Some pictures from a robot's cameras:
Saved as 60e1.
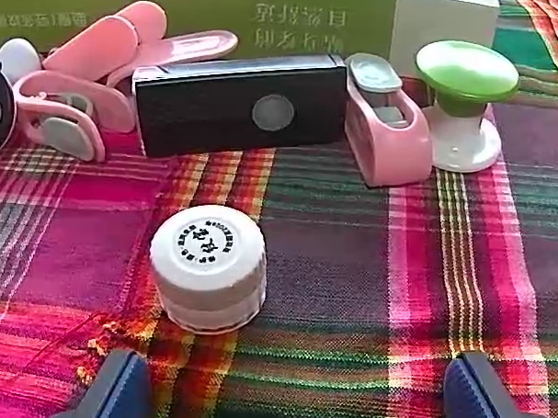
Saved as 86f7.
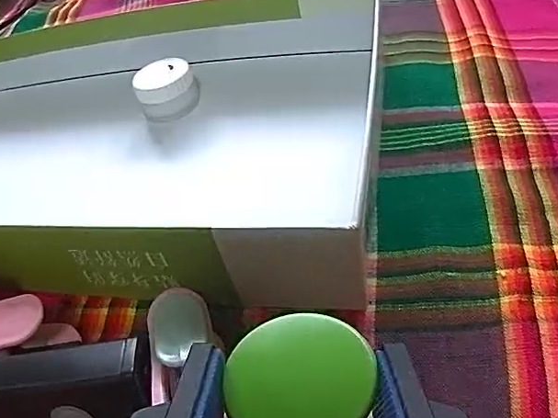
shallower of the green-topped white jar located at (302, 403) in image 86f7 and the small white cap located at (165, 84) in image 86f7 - the green-topped white jar
